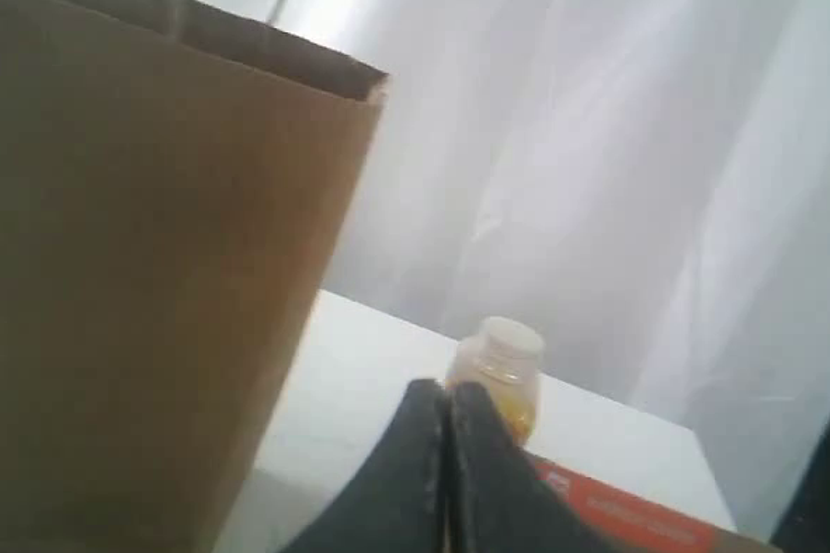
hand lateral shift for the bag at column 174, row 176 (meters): 0.085 to the left
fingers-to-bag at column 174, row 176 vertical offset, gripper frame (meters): 0.015 up
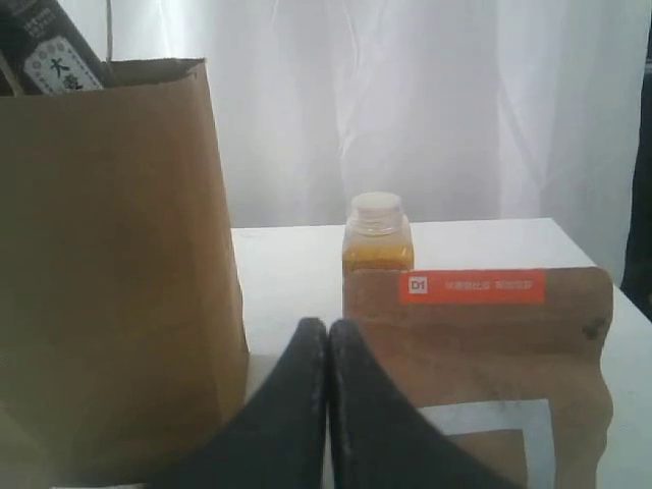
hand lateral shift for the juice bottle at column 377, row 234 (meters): 0.042 to the right
